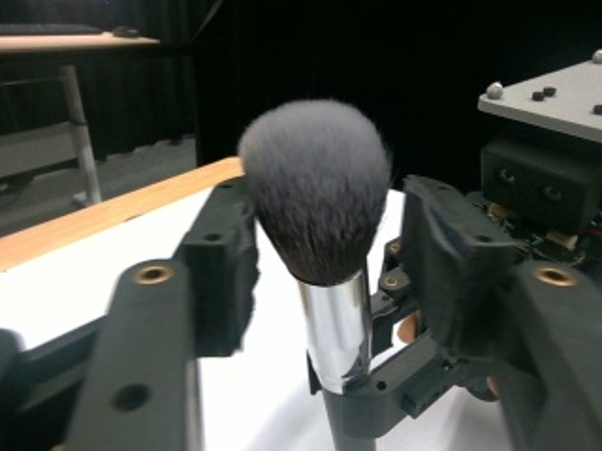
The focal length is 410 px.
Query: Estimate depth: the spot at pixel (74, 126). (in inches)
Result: 62.3 in
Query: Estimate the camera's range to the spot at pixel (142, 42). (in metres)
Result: 1.288 m
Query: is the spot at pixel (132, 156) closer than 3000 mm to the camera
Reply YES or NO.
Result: YES
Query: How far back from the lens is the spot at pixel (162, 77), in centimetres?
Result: 230.7 cm
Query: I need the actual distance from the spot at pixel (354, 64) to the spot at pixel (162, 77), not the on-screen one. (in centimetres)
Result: 156.0 cm
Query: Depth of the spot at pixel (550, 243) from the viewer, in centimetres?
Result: 16.5 cm
